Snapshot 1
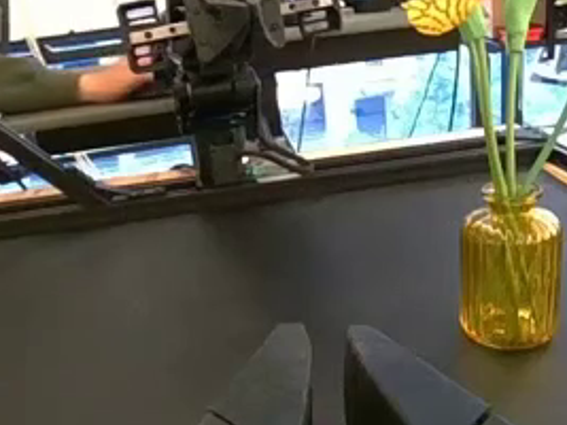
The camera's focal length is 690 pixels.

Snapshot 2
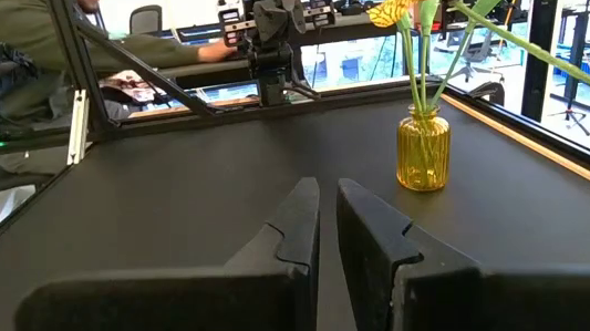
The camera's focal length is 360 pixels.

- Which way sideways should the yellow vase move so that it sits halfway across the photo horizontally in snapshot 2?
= left
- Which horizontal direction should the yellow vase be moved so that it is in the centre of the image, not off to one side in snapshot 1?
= left
